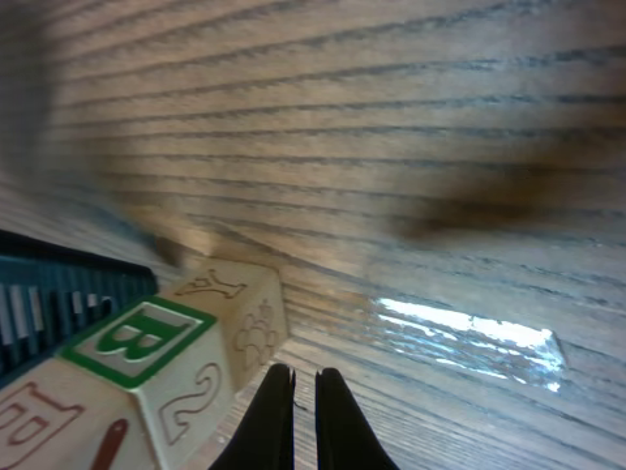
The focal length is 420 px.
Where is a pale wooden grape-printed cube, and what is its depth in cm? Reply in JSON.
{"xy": [154, 350], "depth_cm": 10.1}
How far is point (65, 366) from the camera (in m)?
0.097
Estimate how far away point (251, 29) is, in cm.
10.8
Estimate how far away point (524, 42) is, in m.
0.081
